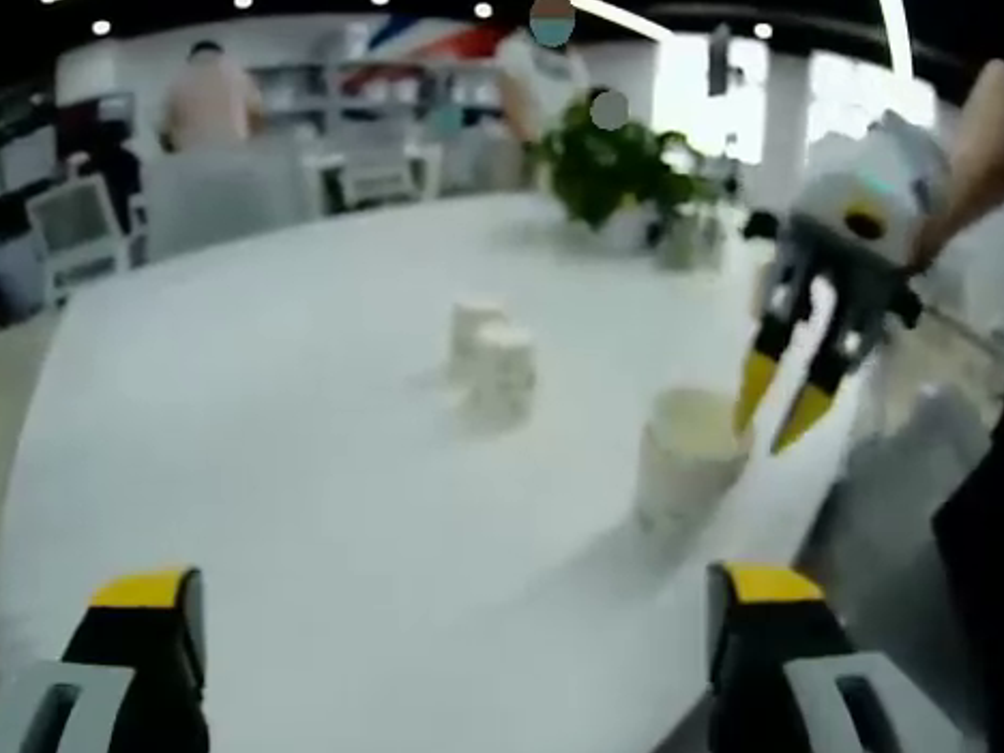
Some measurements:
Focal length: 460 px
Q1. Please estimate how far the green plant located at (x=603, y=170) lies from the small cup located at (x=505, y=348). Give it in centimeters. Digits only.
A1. 55.4

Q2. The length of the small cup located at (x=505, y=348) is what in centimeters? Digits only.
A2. 8.8

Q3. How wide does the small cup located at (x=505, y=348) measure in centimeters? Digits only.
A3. 5.4

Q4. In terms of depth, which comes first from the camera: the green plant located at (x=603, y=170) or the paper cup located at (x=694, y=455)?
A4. paper cup

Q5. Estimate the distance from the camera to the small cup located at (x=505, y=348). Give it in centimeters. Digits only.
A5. 37.1

